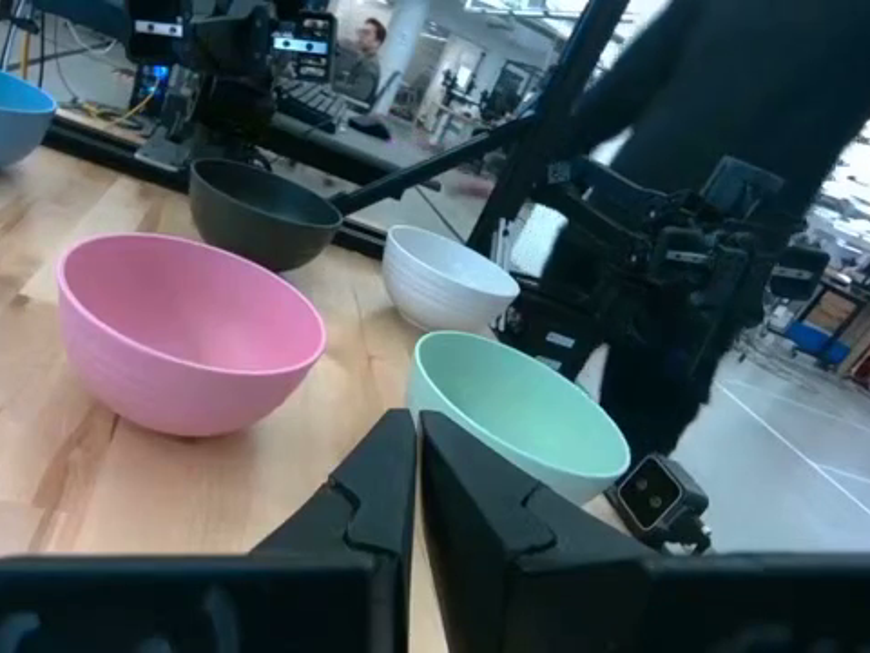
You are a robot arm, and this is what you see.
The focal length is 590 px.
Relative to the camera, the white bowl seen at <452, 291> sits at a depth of 48.8 cm.
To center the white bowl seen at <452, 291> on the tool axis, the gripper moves 6.3 cm right and 7.9 cm down.
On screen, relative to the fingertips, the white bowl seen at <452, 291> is higher.
